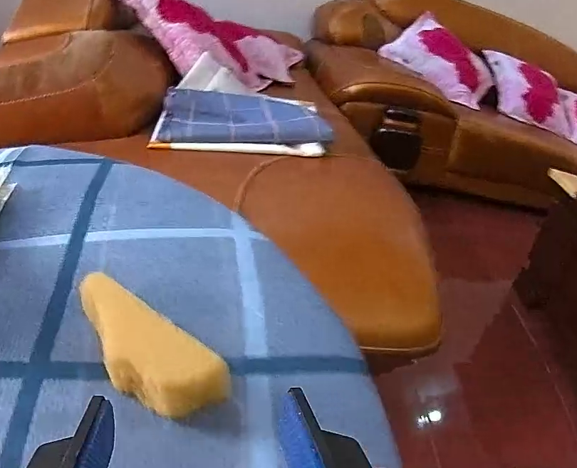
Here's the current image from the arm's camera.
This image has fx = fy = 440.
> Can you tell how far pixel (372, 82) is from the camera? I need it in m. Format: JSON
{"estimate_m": 1.561}
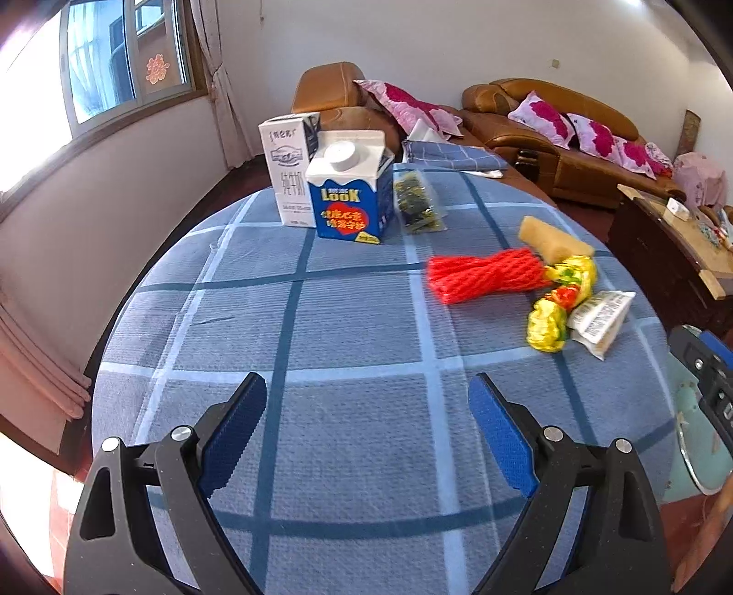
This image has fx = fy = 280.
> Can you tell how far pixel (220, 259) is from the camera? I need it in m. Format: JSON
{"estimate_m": 0.285}
